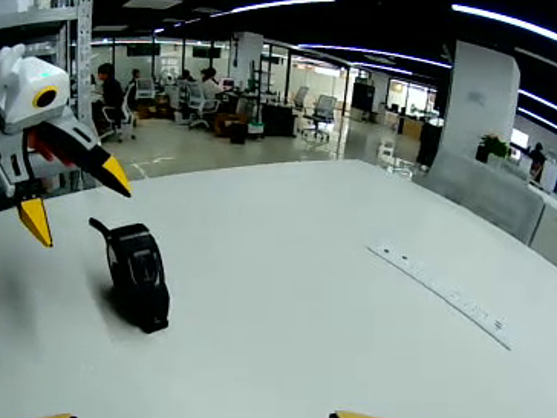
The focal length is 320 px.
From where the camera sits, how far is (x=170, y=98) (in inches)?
216.87

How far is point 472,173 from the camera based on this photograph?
97.9 cm

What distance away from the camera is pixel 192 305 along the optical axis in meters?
0.33

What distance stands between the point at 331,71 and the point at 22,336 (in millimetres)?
6550

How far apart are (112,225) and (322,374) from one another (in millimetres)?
387

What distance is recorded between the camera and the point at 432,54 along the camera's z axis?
5116 millimetres

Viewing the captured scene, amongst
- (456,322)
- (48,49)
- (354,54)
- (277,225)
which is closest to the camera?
(456,322)

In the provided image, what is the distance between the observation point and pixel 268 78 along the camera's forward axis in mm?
5504

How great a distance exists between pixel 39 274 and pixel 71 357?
16.2cm

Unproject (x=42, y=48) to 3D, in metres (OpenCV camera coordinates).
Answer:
(-1.416, -1.150, 1.506)

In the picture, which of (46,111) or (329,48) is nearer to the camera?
(46,111)

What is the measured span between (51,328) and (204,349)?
0.16 metres

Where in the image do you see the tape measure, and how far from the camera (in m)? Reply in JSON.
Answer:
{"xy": [135, 274], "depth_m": 0.277}

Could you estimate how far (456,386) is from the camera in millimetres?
277

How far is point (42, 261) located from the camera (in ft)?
1.15

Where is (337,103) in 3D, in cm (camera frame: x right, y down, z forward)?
(117.2, -200.5, 587.2)

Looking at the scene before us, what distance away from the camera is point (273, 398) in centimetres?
23.9

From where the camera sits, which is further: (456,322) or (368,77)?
(368,77)
